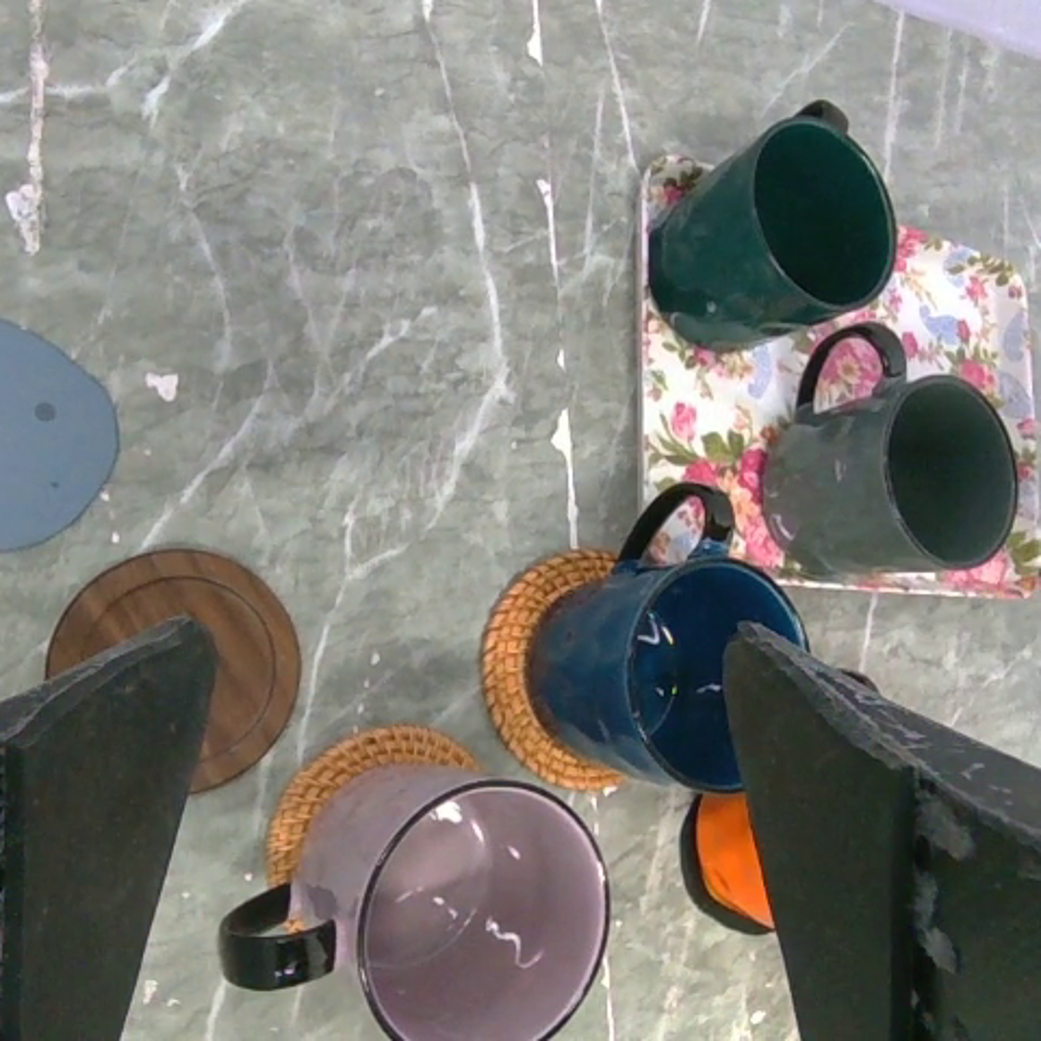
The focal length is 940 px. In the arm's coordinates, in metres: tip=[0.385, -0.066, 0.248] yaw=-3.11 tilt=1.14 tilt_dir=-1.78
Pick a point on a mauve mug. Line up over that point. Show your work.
Mauve mug: pixel (447, 901)
Where the gripper would land: (201, 675)
Error right in the picture ~ 0.098 m
Error up in the picture ~ -0.085 m
Picture right, in the arm's axes = (cos(yaw), sin(yaw)) = (cos(-3.11), sin(-3.11)) = (-1.000, -0.032)
Picture up, in the arm's axes = (-sin(yaw), cos(yaw)) = (0.032, -1.000)
Move = error right * picture right + error up * picture up = 0.098 * (-1.000, -0.032) + (-0.085) * (0.032, -1.000) = (-0.101, 0.082) m
Target = tip + move = (0.385, -0.066) + (-0.101, 0.082) = (0.284, 0.016) m
Length of the move = sqrt((-0.101)**2 + 0.082**2) = 0.130 m
Lined up before moving (within 0.02 m)? 0.130 >= 0.02, so no
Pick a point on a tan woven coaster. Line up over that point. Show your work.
Tan woven coaster: pixel (569, 569)
Where the gripper would land: (201, 675)
Error right in the picture ~ 0.158 m
Error up in the picture ~ 0.053 m
Picture right, in the arm's axes = (cos(yaw), sin(yaw)) = (cos(-3.11), sin(-3.11)) = (-1.000, -0.032)
Picture up, in the arm's axes = (-sin(yaw), cos(yaw)) = (0.032, -1.000)
Move = error right * picture right + error up * picture up = 0.158 * (-1.000, -0.032) + 0.053 * (0.032, -1.000) = (-0.156, -0.058) m
Target = tip + move = (0.385, -0.066) + (-0.156, -0.058) = (0.229, -0.124) m
Length of the move = sqrt((-0.156)**2 + (-0.058)**2) = 0.166 m
Lined up before moving (within 0.02 m)? 0.166 >= 0.02, so no
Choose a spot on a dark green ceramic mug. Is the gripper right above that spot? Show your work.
Dark green ceramic mug: pixel (742, 265)
Where the gripper would land: (201, 675)
Error right in the picture ~ 0.203 m
Error up in the picture ~ 0.181 m
Picture right, in the arm's axes = (cos(yaw), sin(yaw)) = (cos(-3.11), sin(-3.11)) = (-1.000, -0.032)
Picture up, in the arm's axes = (-sin(yaw), cos(yaw)) = (0.032, -1.000)
Move = error right * picture right + error up * picture up = 0.203 * (-1.000, -0.032) + 0.181 * (0.032, -1.000) = (-0.197, -0.187) m
Target = tip + move = (0.385, -0.066) + (-0.197, -0.187) = (0.188, -0.253) m
Length of the move = sqrt((-0.197)**2 + (-0.187)**2) = 0.272 m
Lined up (within 0.02 m)? 0.272 >= 0.02, so no
